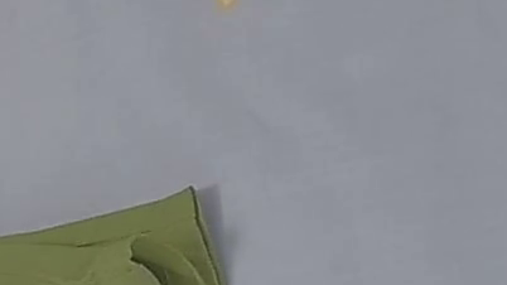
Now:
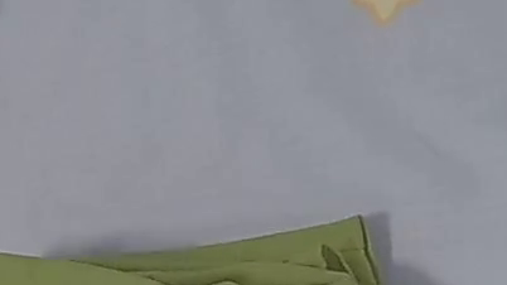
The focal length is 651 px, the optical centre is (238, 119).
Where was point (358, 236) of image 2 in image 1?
[191, 208]
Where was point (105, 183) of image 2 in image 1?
out of view
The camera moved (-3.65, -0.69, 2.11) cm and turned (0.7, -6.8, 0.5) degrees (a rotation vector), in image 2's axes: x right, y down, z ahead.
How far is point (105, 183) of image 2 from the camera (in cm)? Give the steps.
Match in image 1: out of view, so can't triangulate
Depth by eye ~ 37.4 cm
